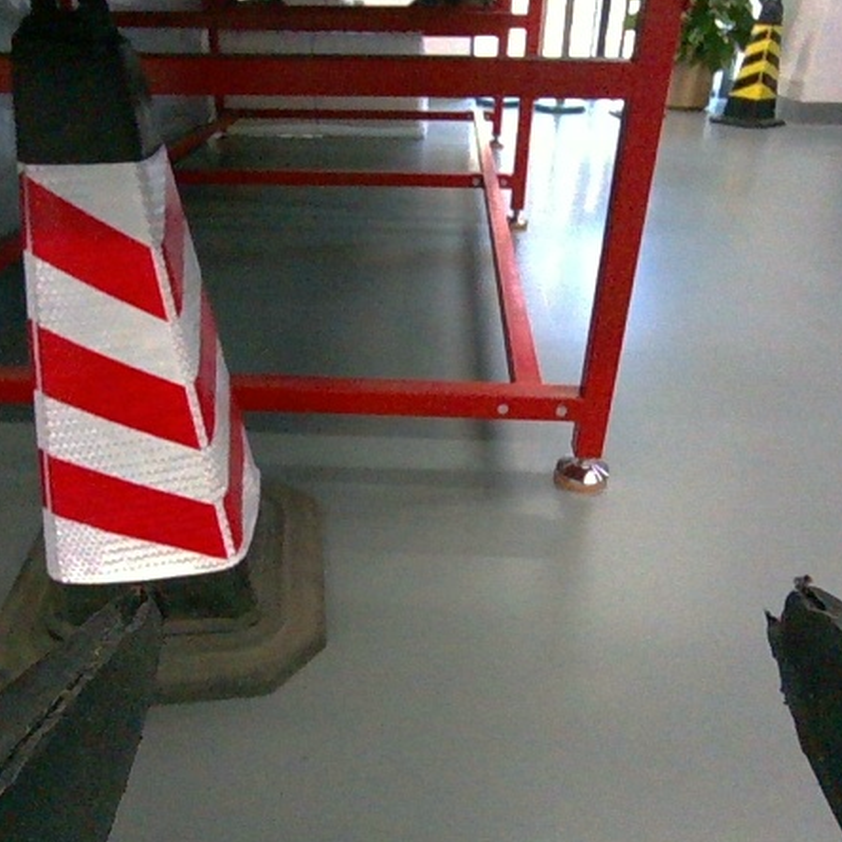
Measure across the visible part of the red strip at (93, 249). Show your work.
True span ≈ 5.2 cm
Edge pixels: (78, 277), (107, 226)
Apparent span = √((107 - 78)² + (277 - 226)²) = 59 px
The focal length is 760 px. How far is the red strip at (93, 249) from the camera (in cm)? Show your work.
Distance = focal length · true span / apparent span = 760 · 5.2 / 59 = 67.0 cm
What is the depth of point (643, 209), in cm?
90.4
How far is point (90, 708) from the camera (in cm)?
8.4
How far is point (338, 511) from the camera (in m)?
1.061
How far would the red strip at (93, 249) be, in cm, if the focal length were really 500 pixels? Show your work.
Distance = focal length · true span / apparent span = 500 · 5.2 / 59 = 44.1 cm
